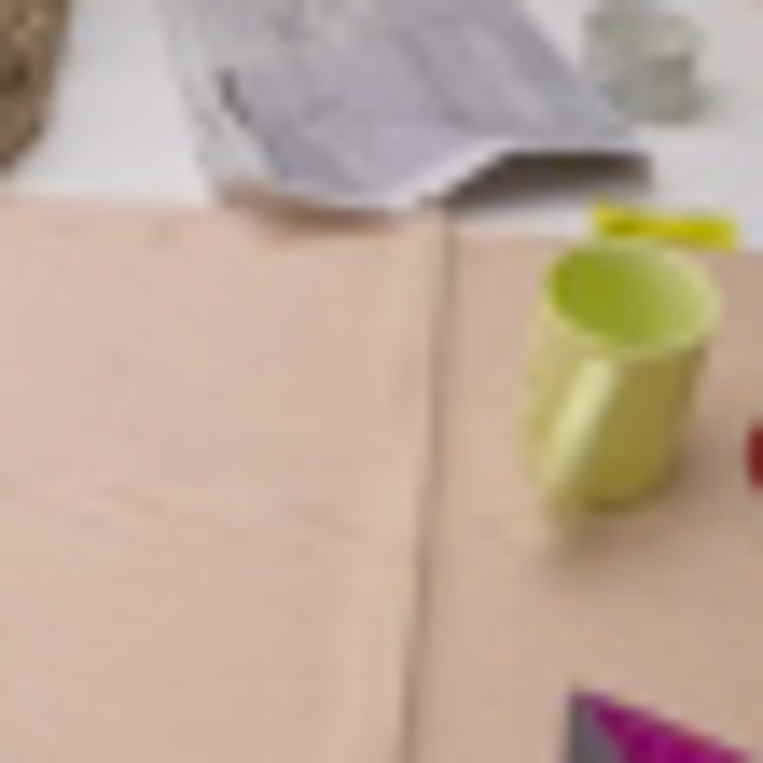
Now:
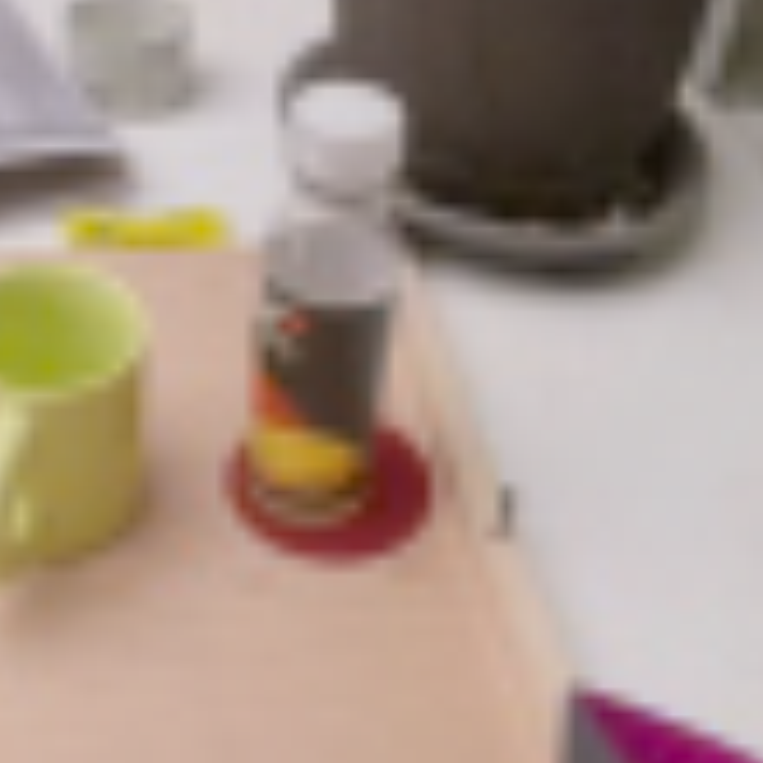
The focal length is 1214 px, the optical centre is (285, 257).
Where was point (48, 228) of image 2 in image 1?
[577, 216]
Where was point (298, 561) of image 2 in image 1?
out of view
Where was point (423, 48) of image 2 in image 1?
out of view
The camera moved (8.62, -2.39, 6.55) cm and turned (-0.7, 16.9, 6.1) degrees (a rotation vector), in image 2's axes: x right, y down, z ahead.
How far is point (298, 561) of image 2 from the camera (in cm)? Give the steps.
Match in image 1: out of view, so can't triangulate
Estimated depth ~ 49.7 cm
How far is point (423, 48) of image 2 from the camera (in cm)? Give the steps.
Match in image 1: out of view, so can't triangulate
Estimated depth ~ 63.6 cm
